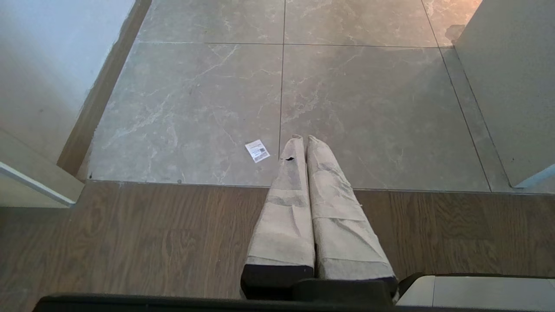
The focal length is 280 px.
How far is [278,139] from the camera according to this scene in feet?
2.931

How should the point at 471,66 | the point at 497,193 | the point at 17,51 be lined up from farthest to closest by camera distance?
the point at 471,66 → the point at 497,193 → the point at 17,51

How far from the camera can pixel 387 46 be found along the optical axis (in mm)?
1106

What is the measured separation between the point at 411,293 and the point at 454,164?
54.9 cm

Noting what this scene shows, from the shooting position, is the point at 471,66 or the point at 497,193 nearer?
the point at 497,193

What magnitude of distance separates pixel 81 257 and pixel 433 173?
990mm

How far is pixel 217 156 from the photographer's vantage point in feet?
2.828

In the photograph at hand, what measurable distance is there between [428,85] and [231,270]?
90.7cm

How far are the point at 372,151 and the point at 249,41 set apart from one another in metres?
0.660

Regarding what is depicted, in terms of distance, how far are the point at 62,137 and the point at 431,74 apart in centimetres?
122.5

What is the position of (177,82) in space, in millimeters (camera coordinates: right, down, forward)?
(-356, -289, 1016)

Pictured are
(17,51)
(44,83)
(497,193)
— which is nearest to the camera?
(17,51)

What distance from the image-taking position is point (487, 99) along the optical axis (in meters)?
0.907

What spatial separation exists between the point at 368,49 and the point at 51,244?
3.971ft

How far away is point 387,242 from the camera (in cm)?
73.5

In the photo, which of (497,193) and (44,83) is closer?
(44,83)

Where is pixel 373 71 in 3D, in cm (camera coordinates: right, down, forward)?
(36.3, -33.7, 104.0)

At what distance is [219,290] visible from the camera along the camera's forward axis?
26.54 inches

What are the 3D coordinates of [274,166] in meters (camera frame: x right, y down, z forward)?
(-0.006, 0.012, 0.843)

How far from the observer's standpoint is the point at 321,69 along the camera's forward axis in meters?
1.048

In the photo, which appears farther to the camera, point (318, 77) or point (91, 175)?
point (318, 77)

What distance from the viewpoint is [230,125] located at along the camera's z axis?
92.1 centimetres

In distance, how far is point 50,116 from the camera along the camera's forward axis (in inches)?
29.42
